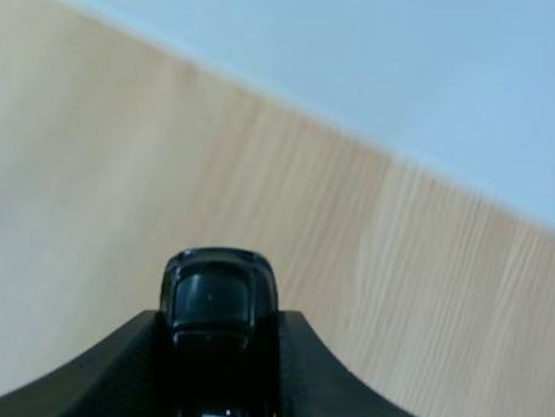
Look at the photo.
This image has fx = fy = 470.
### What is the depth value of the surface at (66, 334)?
23.2 centimetres

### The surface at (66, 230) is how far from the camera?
24.5 centimetres

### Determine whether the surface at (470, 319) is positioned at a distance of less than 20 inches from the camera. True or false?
True

